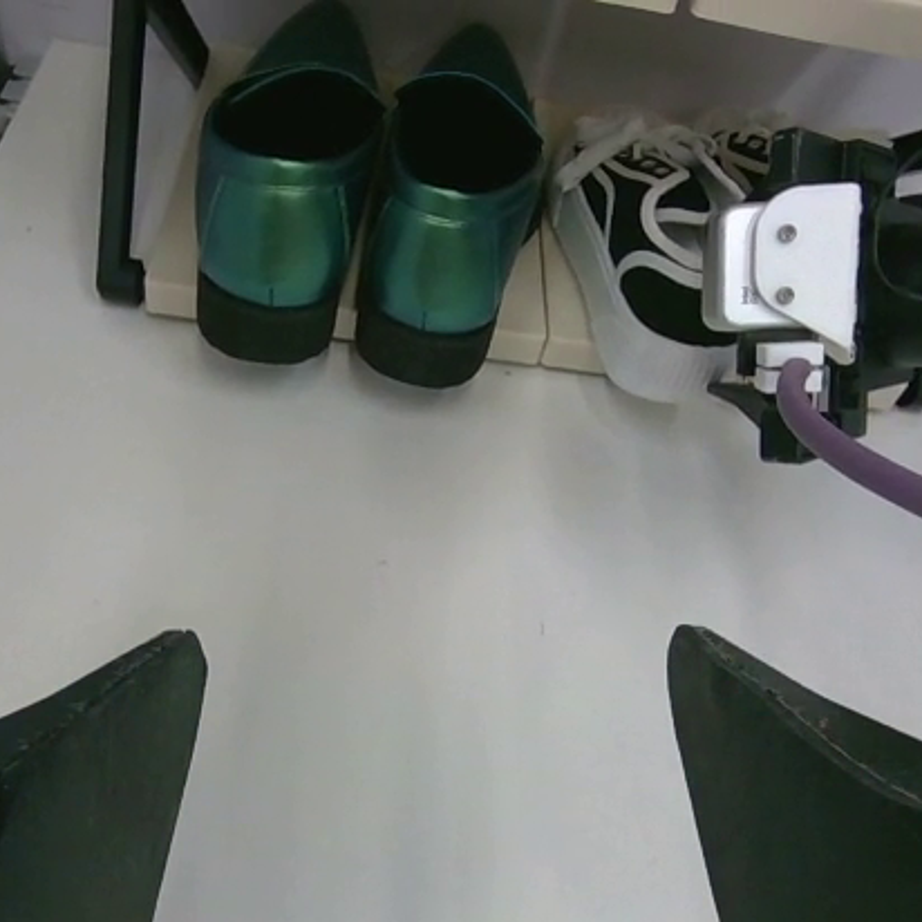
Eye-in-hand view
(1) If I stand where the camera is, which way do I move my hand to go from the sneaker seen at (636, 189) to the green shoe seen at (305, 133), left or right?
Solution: left
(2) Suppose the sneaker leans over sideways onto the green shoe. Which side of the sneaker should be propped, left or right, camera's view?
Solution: left
